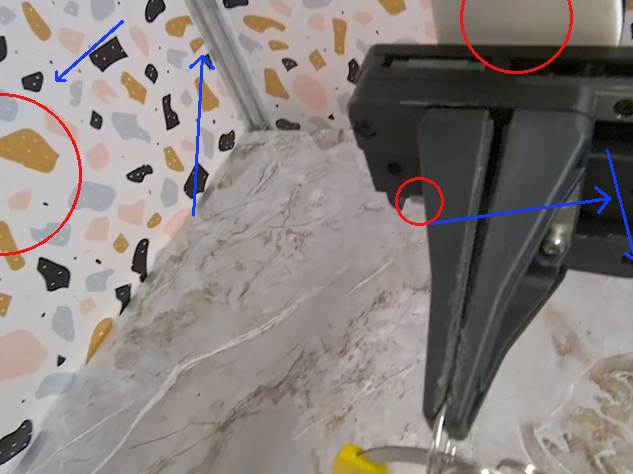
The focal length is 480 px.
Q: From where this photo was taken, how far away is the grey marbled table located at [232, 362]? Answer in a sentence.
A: Along the camera's viewing axis, the grey marbled table located at [232, 362] is 0.524 m out.
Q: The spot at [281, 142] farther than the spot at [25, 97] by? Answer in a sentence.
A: From the viewpoint, the spot at [281, 142] is farther than the spot at [25, 97] by approximately 0.214 m.
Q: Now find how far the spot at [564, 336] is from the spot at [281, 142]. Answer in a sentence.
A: The segment joining the spot at [281, 142] and the spot at [564, 336] has a length of 0.526 m.
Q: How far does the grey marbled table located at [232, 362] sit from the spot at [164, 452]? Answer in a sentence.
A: Going straight from the spot at [164, 452] to the grey marbled table located at [232, 362] covers 0.103 m.
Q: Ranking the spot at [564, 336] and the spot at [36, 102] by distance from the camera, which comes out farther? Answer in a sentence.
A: In terms of distance to the camera, between the spot at [564, 336] and the spot at [36, 102] the larger belongs to the spot at [36, 102].
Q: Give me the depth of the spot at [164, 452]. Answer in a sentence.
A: The distance between the lens and the spot at [164, 452] is 0.477 m.
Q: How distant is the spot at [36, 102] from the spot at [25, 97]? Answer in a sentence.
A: The distance separating the spot at [25, 97] and the spot at [36, 102] is roughly 0.011 m.
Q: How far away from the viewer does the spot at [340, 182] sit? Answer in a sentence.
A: Judging by eye, the spot at [340, 182] is 0.675 m from the camera.
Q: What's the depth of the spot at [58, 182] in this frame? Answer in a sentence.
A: In camera coordinates, the spot at [58, 182] has a depth of 0.608 m.
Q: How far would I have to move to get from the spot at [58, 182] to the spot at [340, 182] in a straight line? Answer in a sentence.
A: distance from the spot at [58, 182] to the spot at [340, 182] is roughly 0.332 m
